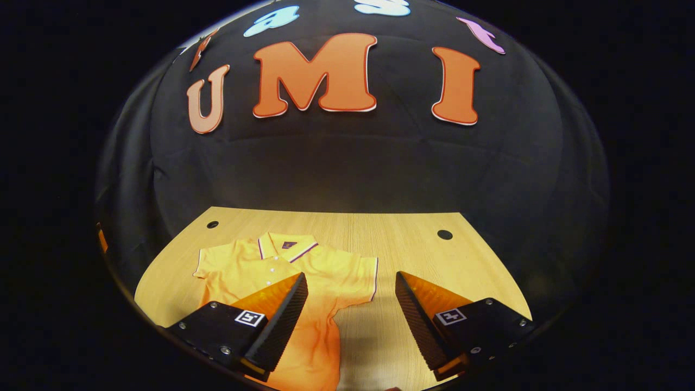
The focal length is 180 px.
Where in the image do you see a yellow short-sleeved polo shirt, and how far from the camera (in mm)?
(282, 271), 338 mm

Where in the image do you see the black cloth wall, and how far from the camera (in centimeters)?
(347, 162), 48.1 centimeters

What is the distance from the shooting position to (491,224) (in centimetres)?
56.2

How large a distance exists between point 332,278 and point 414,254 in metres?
0.206

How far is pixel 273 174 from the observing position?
51.9cm

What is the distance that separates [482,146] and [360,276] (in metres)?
0.542

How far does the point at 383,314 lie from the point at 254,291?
26.2 cm

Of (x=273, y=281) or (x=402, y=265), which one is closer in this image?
(x=273, y=281)

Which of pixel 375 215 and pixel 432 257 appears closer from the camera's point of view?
pixel 432 257

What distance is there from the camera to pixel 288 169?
504mm

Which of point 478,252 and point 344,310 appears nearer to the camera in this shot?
point 344,310

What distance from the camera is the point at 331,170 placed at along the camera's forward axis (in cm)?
50.0

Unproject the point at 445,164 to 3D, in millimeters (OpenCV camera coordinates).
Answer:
(290, -120, 456)

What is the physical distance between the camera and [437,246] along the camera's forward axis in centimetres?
40.0

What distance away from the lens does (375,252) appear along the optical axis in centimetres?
40.4

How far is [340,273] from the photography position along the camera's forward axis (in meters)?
0.343

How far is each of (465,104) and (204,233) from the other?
94.7 centimetres

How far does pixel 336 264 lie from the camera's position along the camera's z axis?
364mm

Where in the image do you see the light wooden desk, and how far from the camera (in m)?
(402, 239), 0.445 m

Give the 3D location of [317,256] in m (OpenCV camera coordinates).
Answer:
(-0.072, 0.149, 0.384)
